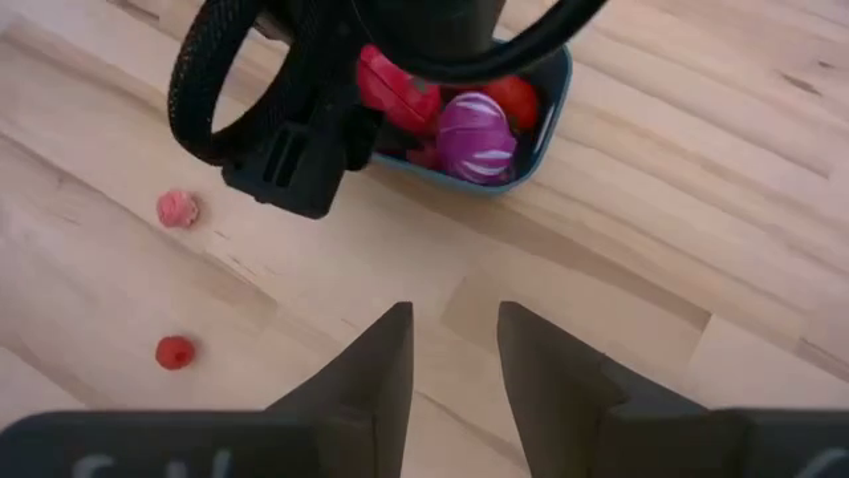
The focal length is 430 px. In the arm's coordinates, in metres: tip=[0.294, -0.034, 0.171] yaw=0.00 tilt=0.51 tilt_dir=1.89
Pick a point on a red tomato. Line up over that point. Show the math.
Red tomato: pixel (508, 90)
Going straight down, the gripper lands at: (484, 303)
Error right in the picture ≈ 0.019 m
Error up in the picture ≈ 0.135 m
Picture right, in the arm's axes = (cos(yaw), sin(yaw)) = (cos(0.00), sin(0.00)) = (1.000, 0.000)
Picture up, in the arm's axes = (-sin(yaw), cos(yaw)) = (0.000, 1.000)
Move = error right * picture right + error up * picture up = 0.019 * (1.000, 0.000) + 0.135 * (0.000, 1.000) = (0.019, 0.135) m
New position = tip + move = (0.294, -0.034) + (0.019, 0.135) = (0.313, 0.101) m
Length of the move = sqrt(0.019^2 + 0.135^2) = 0.136 m
Already lined up (within 0.02 m)? 0.136 >= 0.02, so no
